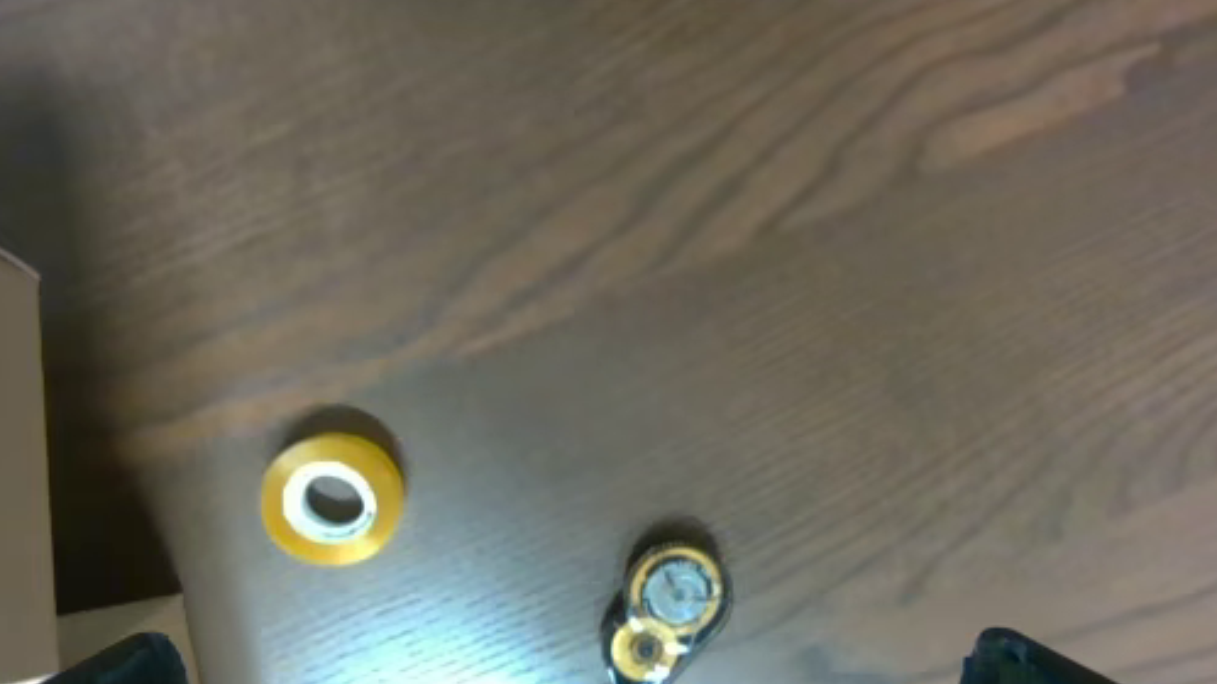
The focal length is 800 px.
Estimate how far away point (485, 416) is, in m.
0.345
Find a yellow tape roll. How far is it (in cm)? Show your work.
Pixel: (333, 543)
Endpoints: (262, 499), (402, 499)
Size in the image = 402 − 262 = 140 px
Real size ≈ 5.6 cm
Depth = focal length × real size / size in the image = 800 × 5.6 / 140 = 32.0 cm
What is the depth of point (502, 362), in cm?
34.4
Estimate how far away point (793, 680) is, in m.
0.361
